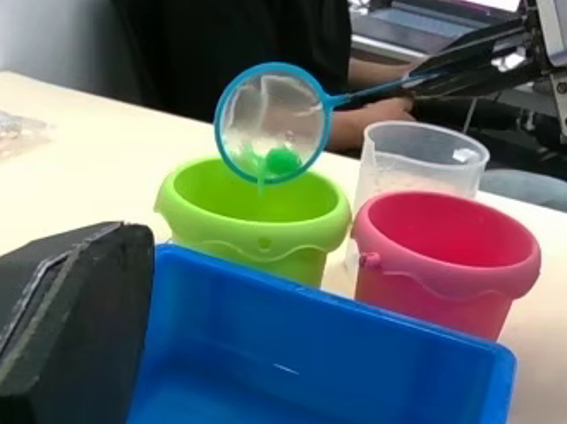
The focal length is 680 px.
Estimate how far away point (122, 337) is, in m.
0.08
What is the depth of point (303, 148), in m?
0.41
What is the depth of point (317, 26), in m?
1.07
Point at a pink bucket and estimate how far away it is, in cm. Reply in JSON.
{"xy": [475, 251], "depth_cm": 41.5}
